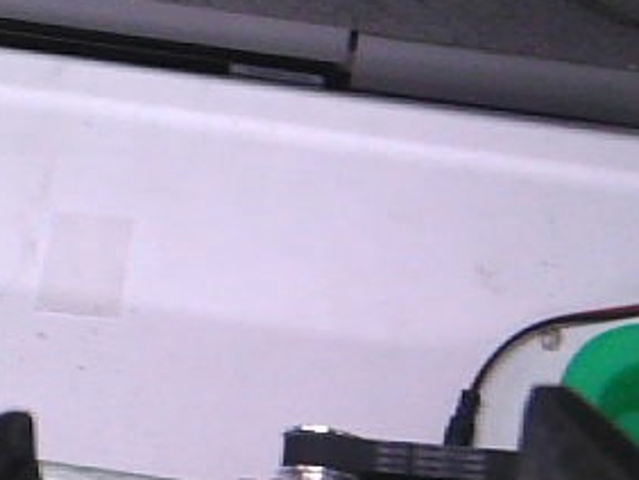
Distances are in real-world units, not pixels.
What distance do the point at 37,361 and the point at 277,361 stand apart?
0.08 m

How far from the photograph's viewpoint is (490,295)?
0.42m

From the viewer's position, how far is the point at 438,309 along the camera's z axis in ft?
1.37

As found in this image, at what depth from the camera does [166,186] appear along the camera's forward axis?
430mm

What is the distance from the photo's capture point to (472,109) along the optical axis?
45.9cm

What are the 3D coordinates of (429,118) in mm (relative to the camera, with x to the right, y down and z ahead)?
(45, -49, 454)

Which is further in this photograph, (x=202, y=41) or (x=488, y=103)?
(x=488, y=103)

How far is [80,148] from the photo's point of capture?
0.43 m

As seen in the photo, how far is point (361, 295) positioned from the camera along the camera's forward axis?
1.365ft

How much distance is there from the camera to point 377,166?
1.452 feet

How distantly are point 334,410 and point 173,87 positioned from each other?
0.491 ft

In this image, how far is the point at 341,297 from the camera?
0.41 meters

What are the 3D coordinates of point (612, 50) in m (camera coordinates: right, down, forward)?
(0.103, -0.067, 0.395)

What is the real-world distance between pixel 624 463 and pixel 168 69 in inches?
14.95

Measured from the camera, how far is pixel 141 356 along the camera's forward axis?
39.6 cm

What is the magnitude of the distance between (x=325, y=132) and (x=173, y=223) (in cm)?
7.3

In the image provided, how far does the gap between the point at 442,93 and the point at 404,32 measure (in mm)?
65

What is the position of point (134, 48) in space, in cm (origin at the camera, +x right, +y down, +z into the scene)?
(-7.6, -7.9, 45.3)

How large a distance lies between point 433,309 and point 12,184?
0.17 m
